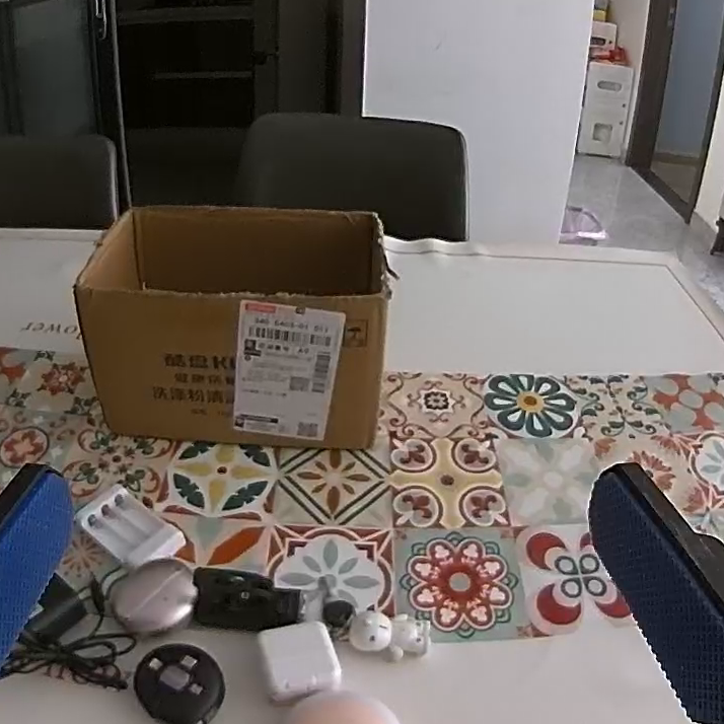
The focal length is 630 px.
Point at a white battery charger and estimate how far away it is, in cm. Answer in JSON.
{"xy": [301, 659], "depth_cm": 32.5}
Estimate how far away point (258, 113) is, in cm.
189.4
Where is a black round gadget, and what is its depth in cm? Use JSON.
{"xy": [177, 678], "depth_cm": 31.0}
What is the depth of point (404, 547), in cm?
43.3
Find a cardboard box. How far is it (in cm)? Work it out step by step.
Position in the image: (206, 311)
Opposite edges: (79, 318), (386, 332)
Size in pixels = sqrt((386 - 79)**2 + (332 - 318)**2) = 307 px
Physical size ~ 23.6 cm
Distance from the camera = focal length * physical size / size in pixels = 630 * 23.6 / 307 = 48.4 cm
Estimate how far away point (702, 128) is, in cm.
339.5
